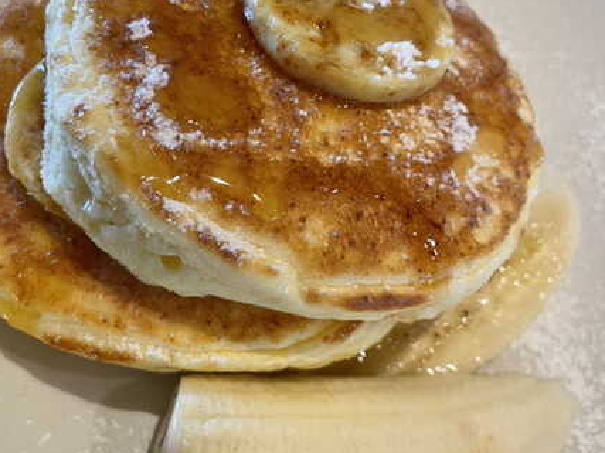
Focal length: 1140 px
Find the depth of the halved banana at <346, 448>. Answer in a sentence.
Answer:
Looking through the camera, the halved banana at <346, 448> is about 9.7 inches away.
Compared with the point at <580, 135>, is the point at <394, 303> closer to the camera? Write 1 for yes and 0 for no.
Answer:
1
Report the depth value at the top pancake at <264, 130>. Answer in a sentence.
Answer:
In camera coordinates, the top pancake at <264, 130> has a depth of 9.3 inches.
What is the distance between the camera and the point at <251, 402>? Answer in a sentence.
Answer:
The z-distance from the camera to the point at <251, 402> is 9.6 inches.
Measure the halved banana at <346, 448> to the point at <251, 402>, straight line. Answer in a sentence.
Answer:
As the crow flies, the halved banana at <346, 448> to the point at <251, 402> is 0.9 inches.
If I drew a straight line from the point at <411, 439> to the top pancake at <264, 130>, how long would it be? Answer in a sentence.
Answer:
The vector from the point at <411, 439> to the top pancake at <264, 130> has a length of 3.0 inches.
